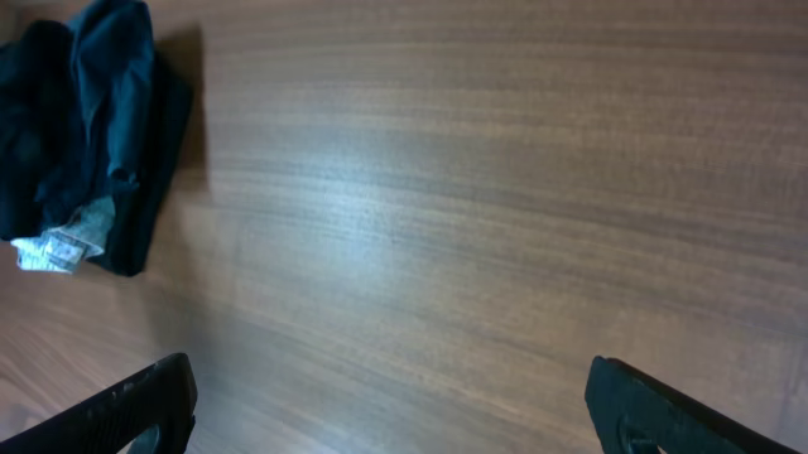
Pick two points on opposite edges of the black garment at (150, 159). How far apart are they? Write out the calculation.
Real span ≈ 24.1 cm
Edges: (113, 272), (178, 77)
Span in pixels = √((178 − 113)² + (272 − 77)²) = 206 px
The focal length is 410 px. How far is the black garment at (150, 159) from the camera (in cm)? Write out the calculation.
Depth = focal length × real span / span in pixels = 410 × 24.1 / 206 = 48.0 cm
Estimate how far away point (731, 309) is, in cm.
24.9
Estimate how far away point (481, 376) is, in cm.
30.7
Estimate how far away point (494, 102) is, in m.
0.33
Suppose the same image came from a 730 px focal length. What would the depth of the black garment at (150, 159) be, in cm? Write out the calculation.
Depth = focal length × real span / span in pixels = 730 × 24.1 / 206 = 85.4 cm
